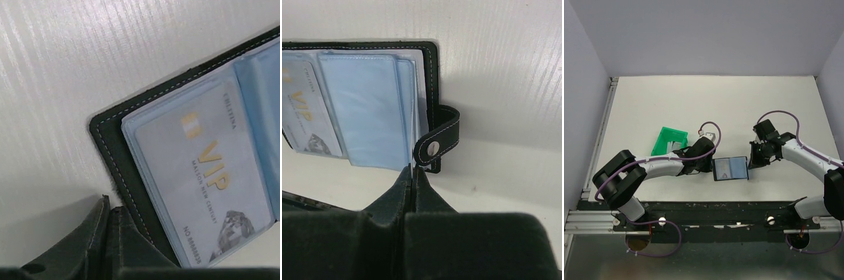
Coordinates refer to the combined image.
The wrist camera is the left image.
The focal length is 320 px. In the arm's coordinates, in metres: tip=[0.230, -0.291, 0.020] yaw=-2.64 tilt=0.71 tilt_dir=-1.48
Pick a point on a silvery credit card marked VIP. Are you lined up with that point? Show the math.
Silvery credit card marked VIP: at (205, 170)
Spot straight below the gripper: (109, 209)
Offset right in the picture ≈ 0.045 m
Offset up in the picture ≈ 0.018 m
Picture right, in the arm's axes = (cos(yaw), sin(yaw)) = (cos(-2.64), sin(-2.64)) = (-0.877, -0.481)
Picture up, in the arm's axes = (-sin(yaw), cos(yaw)) = (0.481, -0.877)
Move = offset right × picture right + offset up × picture up = 0.045 × (-0.877, -0.481) + 0.018 × (0.481, -0.877) = (-0.031, -0.037) m
Target = tip + move = (0.230, -0.291) + (-0.031, -0.037) = (0.199, -0.328) m
Length of the move = √((-0.031)² + (-0.037)²) = 0.048 m
Lined up (within 0.02 m)? 0.048 ≥ 0.02, so no
